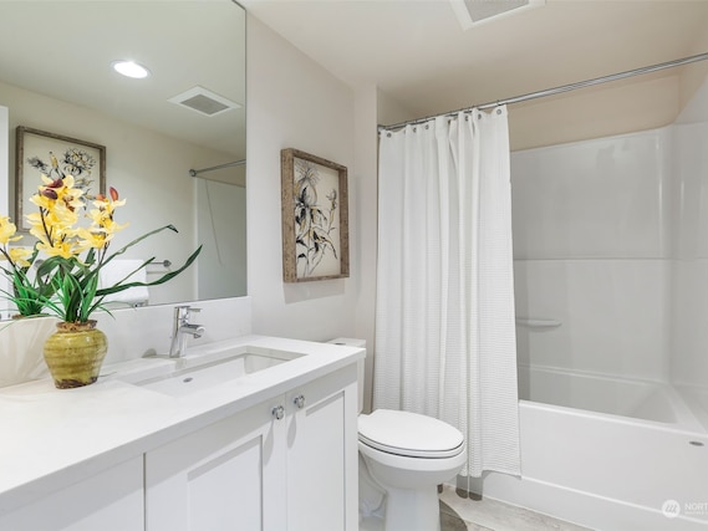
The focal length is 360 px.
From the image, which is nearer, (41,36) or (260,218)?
(41,36)

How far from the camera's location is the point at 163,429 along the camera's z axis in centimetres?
67

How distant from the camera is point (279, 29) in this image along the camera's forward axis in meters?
1.71

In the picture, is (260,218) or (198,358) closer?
(198,358)

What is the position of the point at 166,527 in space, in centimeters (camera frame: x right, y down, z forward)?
(-36, 50, 69)

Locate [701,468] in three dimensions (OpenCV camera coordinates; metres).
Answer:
(1.43, 0.83, 1.48)

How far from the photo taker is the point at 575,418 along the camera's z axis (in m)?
1.68

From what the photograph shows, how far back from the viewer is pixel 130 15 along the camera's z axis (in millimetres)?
1205

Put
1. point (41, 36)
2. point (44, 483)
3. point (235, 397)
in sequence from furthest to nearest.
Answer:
point (41, 36), point (235, 397), point (44, 483)

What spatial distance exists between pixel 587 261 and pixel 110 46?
9.10ft

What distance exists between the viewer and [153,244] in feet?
4.11

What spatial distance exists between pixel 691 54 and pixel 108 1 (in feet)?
8.89

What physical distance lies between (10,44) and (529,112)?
112 inches

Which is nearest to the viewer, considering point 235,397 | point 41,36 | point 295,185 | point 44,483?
point 44,483

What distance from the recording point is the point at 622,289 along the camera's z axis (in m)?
2.34

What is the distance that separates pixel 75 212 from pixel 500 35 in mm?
1938

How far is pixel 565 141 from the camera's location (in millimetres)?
2564

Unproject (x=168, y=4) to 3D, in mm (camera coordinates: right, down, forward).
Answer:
(-670, -946, 1313)

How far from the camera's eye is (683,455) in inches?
59.3

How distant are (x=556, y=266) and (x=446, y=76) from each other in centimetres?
149

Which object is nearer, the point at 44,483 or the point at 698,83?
the point at 44,483

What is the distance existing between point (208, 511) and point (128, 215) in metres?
0.92

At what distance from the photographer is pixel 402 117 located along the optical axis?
2531 mm
